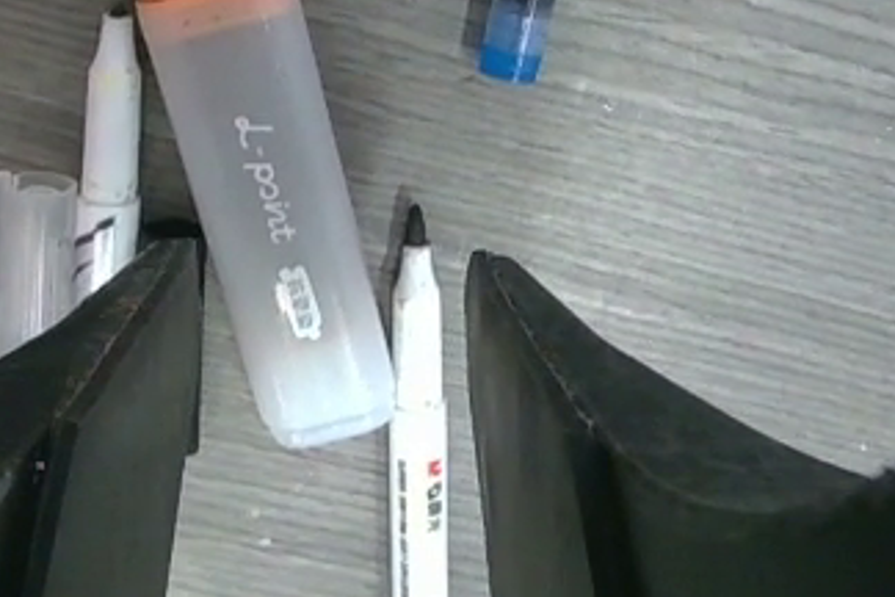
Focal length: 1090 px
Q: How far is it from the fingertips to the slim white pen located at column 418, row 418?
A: 5.0cm.
